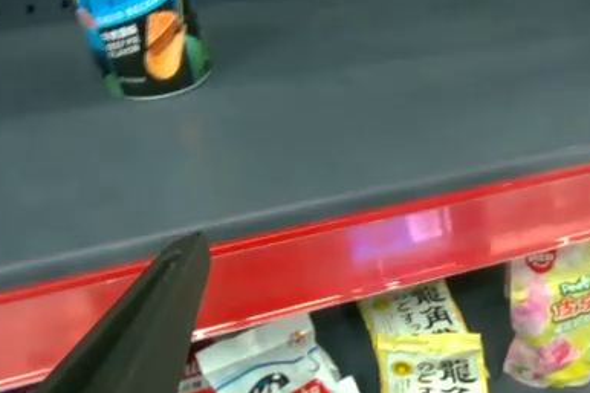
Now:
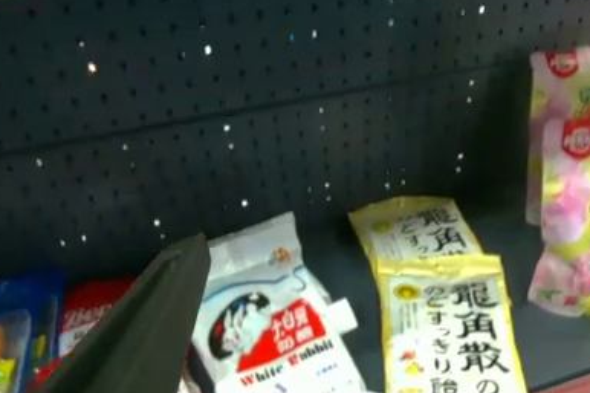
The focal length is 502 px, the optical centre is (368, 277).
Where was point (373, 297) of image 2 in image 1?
[374, 370]
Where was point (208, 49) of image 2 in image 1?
hidden
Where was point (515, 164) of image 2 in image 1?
hidden
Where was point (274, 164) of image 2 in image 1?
hidden
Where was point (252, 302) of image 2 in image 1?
[275, 381]
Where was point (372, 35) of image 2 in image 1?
hidden
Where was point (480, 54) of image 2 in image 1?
hidden
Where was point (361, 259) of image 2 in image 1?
[364, 334]
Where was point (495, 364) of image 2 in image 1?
out of view
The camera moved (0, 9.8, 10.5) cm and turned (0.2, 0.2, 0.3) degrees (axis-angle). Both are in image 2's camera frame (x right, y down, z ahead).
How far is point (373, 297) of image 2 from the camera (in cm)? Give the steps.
Same point in image 1: (374, 370)
Lens distortion: small
Without the rotation = (374, 370) rotated by (-0.2, -0.2, -0.3) degrees = (373, 372)
Disparity in y = 372 - 297 = 75 px
Pixels from centre = 372 - 277 = 95 px
Depth = (focal length * move down - pixels from centre * move ahead) / disparity = (502 * 9.8 - 95 * 10.5) / 75 = (4919.6 - 997.5) / 75 = 3922.1 / 75 = 52.3 cm
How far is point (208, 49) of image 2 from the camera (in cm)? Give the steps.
Same point in image 1: hidden, so can't triangulate
Depth by eye: about 43.0 cm
